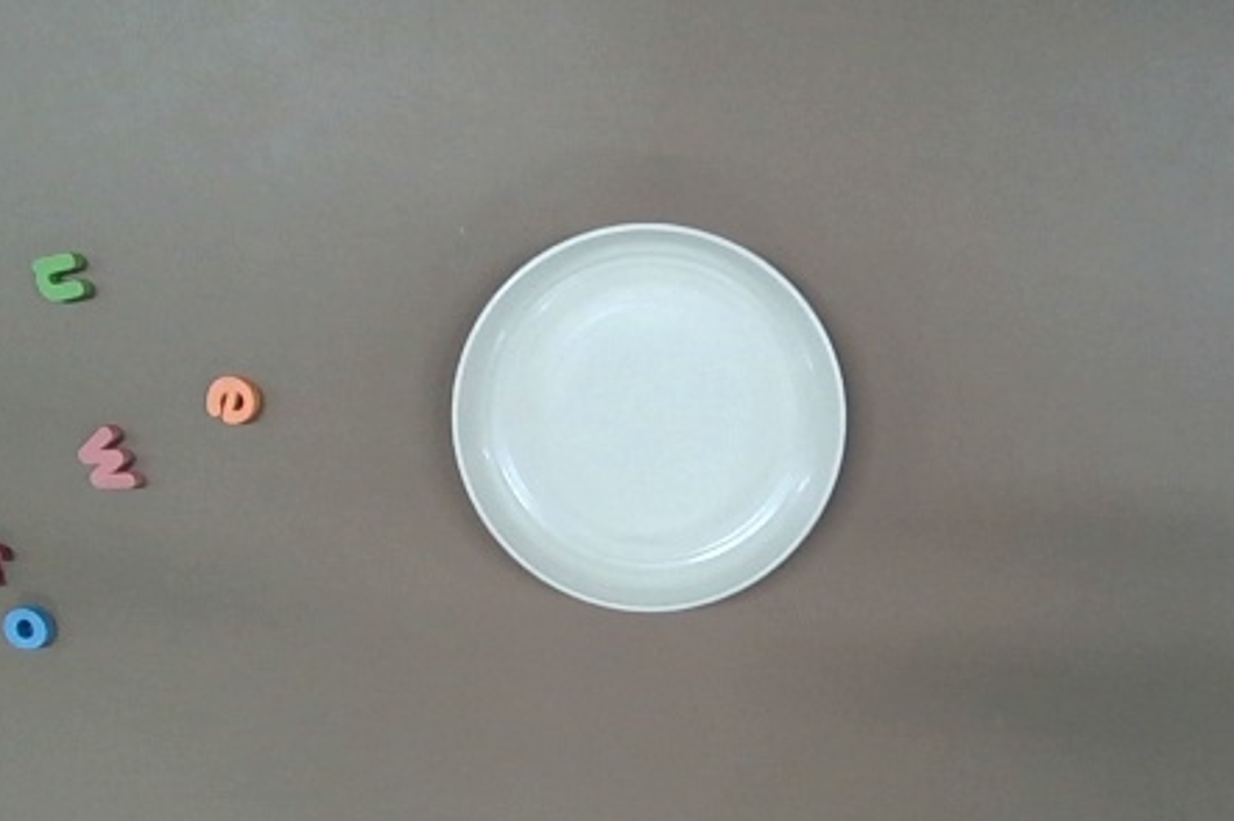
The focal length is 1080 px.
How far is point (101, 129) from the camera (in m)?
0.553
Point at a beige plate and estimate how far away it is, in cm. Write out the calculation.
Pixel: (649, 414)
Edges: (450, 418), (847, 418)
Apparent size = 847 − 450 = 397 px
Real size ≈ 20.1 cm
Distance = focal length × real size / apparent size = 1080 × 20.1 / 397 = 54.7 cm
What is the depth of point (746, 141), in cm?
53.5
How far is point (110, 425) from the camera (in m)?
0.586
